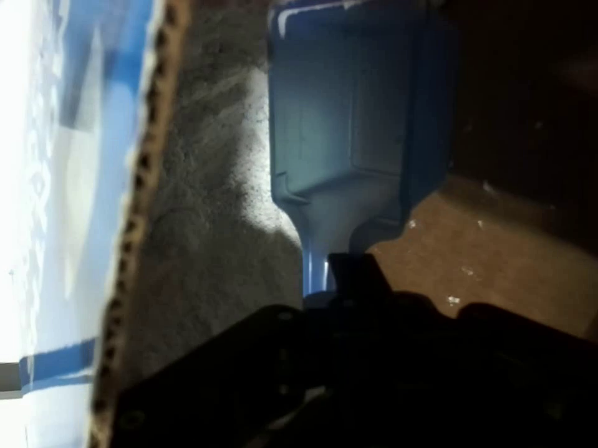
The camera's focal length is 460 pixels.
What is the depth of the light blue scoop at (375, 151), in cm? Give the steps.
Physical size ≈ 6.4 cm
Edge pixels: (270, 151), (449, 151)
Size in pixels = 449 − 270 = 179 px
Distance from the camera = focal length × physical size ÷ size in pixels = 460 × 6.4 ÷ 179 = 16.4 cm
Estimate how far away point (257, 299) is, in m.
0.288
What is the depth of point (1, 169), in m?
0.266
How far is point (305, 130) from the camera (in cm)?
16.2
